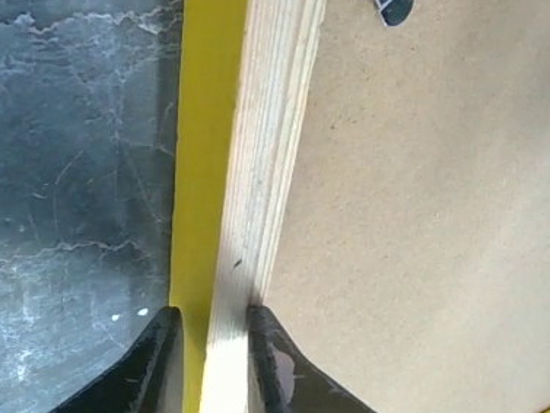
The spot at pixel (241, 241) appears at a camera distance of 137mm.
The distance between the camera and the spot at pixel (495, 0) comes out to 150mm.
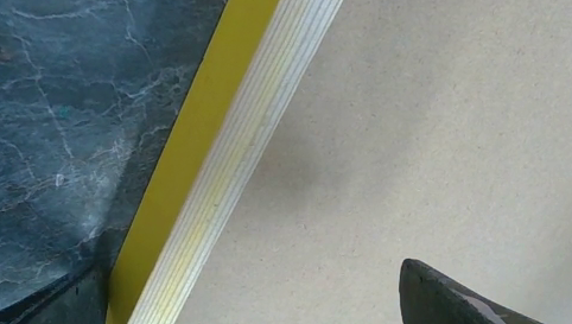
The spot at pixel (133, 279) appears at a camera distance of 136mm.
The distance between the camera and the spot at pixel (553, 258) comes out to 287mm.
